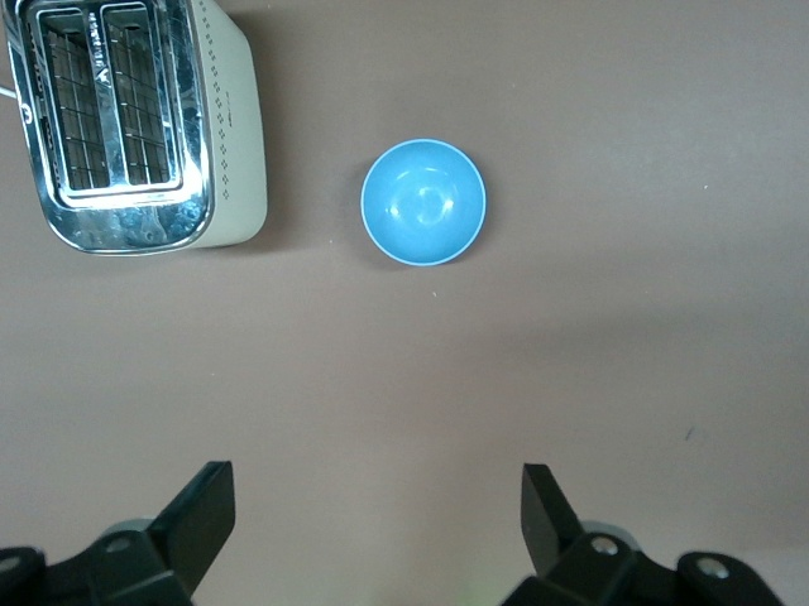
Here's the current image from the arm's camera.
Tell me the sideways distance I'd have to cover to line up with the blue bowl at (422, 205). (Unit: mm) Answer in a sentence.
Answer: The sideways correction needed to align the end effector with the blue bowl at (422, 205) is 26 millimeters to the right.
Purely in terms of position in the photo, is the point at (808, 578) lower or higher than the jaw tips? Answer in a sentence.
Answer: The point at (808, 578) is lower in the photo.
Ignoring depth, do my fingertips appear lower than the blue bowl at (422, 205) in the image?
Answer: Yes.
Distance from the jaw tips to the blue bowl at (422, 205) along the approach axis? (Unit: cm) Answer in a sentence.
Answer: In the gripper's forward direction, the gap from the tips to the blue bowl at (422, 205) measures 41.6 centimeters.
